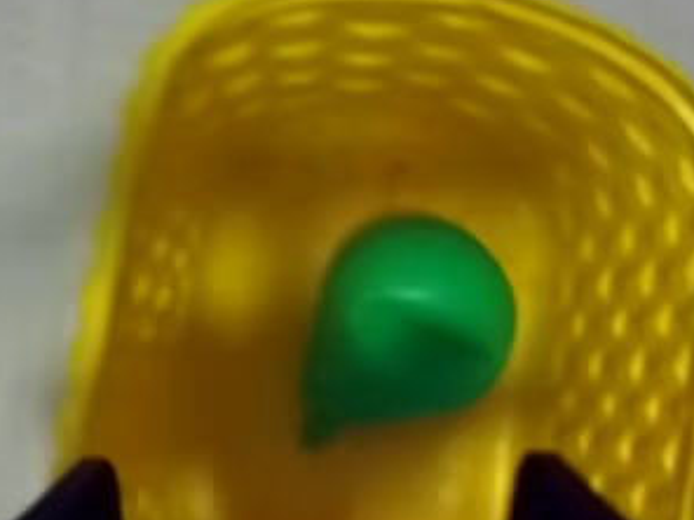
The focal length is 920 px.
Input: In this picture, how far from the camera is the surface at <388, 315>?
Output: Approx. 27.6 cm
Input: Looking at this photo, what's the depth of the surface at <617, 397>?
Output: Approx. 29.1 cm
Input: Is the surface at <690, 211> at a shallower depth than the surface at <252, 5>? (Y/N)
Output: N
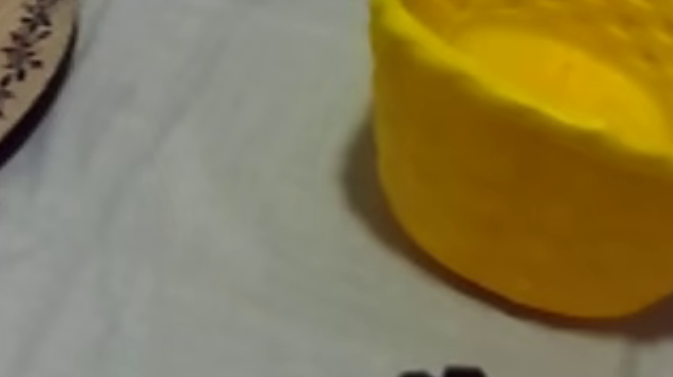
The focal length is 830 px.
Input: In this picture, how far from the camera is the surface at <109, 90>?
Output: Approx. 37.5 cm
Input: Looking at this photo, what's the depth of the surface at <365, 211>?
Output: Approx. 35.1 cm
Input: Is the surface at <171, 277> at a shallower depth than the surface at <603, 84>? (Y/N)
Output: Y
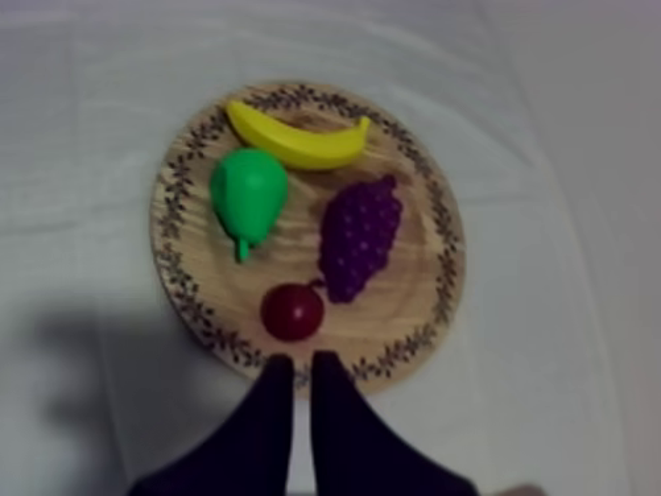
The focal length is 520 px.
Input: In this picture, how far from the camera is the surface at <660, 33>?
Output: Approx. 47.0 cm
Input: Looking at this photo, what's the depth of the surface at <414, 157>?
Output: Approx. 52.4 cm
